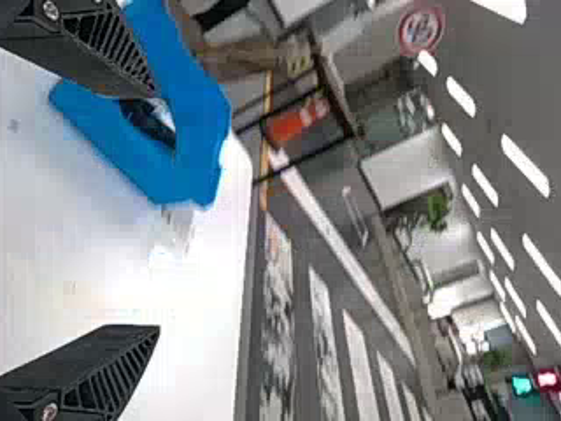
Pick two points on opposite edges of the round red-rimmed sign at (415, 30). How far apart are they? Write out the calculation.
Physical size: about 39.6 cm
Edges: (398, 30), (442, 30)
Apparent size = 442 - 398 = 44 px
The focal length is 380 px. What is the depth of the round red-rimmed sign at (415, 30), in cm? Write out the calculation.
Depth = focal length * physical size / apparent size = 380 * 39.6 / 44 = 342.0 cm
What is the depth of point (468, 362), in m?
7.08
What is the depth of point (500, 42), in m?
4.25
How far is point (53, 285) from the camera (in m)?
0.33
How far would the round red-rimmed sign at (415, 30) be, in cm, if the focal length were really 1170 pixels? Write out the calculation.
Depth = focal length * physical size / apparent size = 1170 * 39.6 / 44 = 1053.0 cm
